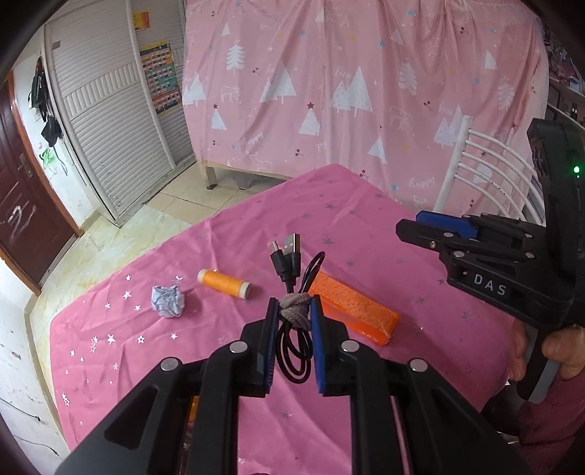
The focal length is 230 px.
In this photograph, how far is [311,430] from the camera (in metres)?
0.133

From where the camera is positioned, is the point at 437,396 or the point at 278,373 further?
the point at 278,373

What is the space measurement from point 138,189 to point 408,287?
2060 mm

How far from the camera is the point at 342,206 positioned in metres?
0.295

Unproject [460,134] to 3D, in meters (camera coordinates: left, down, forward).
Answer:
(-0.438, -0.301, 0.413)

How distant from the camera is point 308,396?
153 mm

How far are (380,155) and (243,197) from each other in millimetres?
986

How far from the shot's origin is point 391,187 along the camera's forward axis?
979 mm

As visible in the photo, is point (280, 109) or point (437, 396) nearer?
point (437, 396)

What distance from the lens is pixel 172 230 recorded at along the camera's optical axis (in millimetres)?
1400

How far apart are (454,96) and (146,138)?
213.8cm

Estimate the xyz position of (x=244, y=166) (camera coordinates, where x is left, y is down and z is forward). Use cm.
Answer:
(31.3, -51.1, 131.7)

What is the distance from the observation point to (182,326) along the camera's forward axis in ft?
0.652

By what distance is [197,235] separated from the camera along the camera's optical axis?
0.276 metres

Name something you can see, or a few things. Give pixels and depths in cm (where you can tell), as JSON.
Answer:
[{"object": "grey fabric tie", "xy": [294, 310]}, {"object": "orange thread spool", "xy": [224, 283]}, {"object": "coiled black USB cable", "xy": [292, 266]}, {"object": "pink tablecloth", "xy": [328, 205], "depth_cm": 29.8}, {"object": "long orange block", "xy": [354, 308], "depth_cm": 17.9}, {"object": "pink curtain", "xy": [366, 91], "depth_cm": 78.9}]

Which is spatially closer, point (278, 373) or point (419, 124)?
point (278, 373)

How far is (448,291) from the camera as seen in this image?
20.1cm

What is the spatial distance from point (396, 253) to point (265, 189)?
1.397 m
